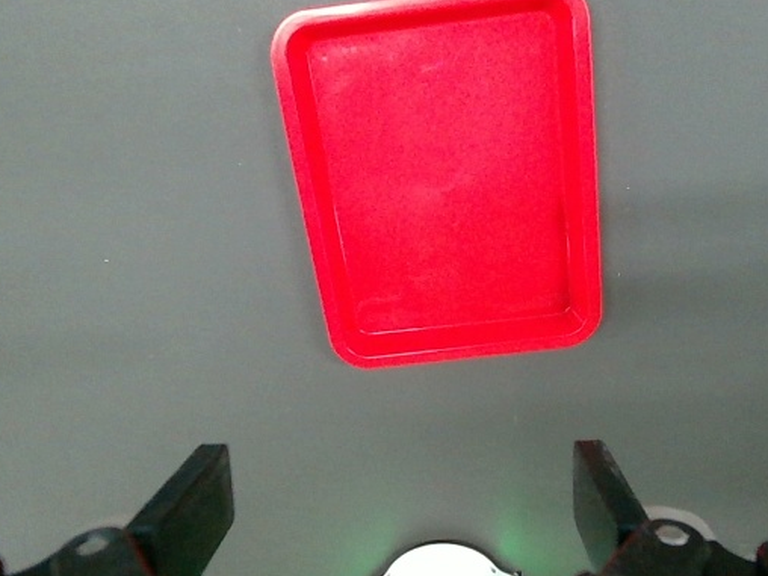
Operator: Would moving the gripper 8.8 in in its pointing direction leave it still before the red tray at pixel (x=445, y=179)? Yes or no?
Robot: Yes
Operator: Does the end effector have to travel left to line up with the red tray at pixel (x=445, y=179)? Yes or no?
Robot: No
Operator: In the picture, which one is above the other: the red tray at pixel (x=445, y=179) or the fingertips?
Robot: The red tray at pixel (x=445, y=179)
